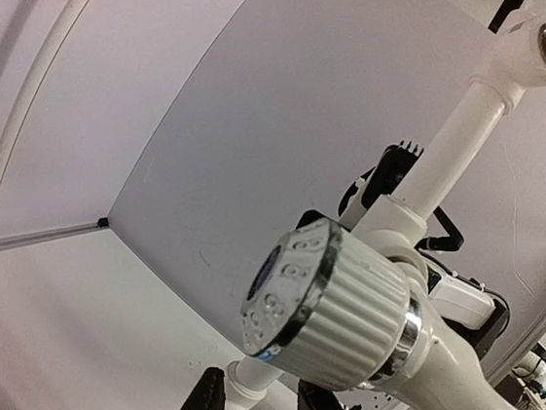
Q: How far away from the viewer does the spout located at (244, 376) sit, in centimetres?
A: 19.5
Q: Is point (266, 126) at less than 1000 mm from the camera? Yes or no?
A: yes
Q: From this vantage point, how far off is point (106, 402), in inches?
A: 16.1
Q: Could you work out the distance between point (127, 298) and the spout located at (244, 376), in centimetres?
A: 55.1
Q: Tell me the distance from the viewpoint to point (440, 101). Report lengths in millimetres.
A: 624
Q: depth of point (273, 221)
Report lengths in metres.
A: 0.742
